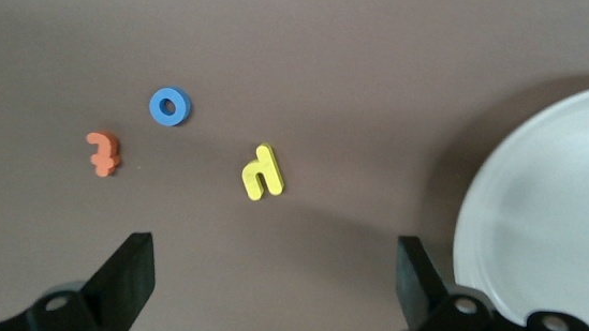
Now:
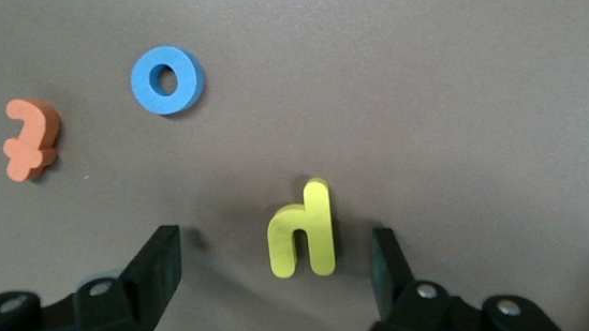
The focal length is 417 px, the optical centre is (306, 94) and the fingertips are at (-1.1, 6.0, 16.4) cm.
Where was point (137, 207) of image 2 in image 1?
[171, 178]
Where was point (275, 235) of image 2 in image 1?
[246, 178]
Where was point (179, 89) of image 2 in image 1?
[177, 110]
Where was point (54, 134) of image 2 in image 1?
[116, 148]
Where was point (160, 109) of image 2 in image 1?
[169, 123]
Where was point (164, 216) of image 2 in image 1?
[186, 180]
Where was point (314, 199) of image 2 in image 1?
[263, 155]
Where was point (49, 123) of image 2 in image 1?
[112, 142]
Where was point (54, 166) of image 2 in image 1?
[120, 165]
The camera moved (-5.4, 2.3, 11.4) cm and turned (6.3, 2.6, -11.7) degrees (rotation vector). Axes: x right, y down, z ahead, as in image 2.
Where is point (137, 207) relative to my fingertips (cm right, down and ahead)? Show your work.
In image 1: (171, 178)
Lens distortion: small, but the point shifts too little to triangulate reliably
Depth ≈ 16.1 cm
Right of the camera = (x - centre x) * depth / focal length = (137 - 306) * 16.1 / 417 = -6.5 cm
Down from the camera = (y - centre y) * depth / focal length = (207 - 94) * 16.1 / 417 = 4.4 cm
From the fingertips = (right, down, depth) - fingertips = (-6.5, 4.4, 16.1) - (-1.1, 6.0, 16.4) = (-5.4, -1.6, -0.3) cm
Is that point where the fingertips would close? no
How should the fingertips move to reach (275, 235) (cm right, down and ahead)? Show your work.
In image 1: (246, 178)
Lens distortion: small
With the camera's turn undone = (246, 178) rotated by (-6.3, -2.6, 11.7) degrees = (204, 211)
Disparity in x = 204 - 275 = -71 px
Pixels from centre = 204 - 306 = -102 px
Depth = (focal length * move right - pixels from centre * move ahead) / disparity = (417 * (-5.4) - (-102) * 11.4) / (-71) = (-2251.8 - (-1162.8)) / (-71) = -1089 / (-71) = 15.3 cm
Right of the camera = (x - centre x) * depth / focal length = (275 - 306) * 15.3 / 417 = -1.1 cm
Down from the camera = (y - centre y) * depth / focal length = (235 - 94) * 15.3 / 417 = 5.2 cm
From the fingertips = (right, down, depth) - fingertips = (-1.1, 5.2, 15.3) - (-1.1, 6.0, 16.4) = (0.0, -0.8, -1.1) cm
Is that point where the fingertips would close? yes
